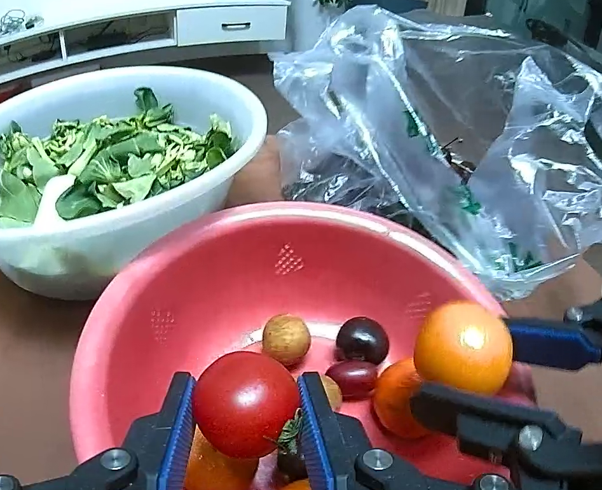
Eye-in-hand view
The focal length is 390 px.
* **pixel of the pink bowl:** x=290, y=258
* **the point at x=168, y=112 camera distance (cm):** 30.3
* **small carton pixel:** Can't see any small carton.
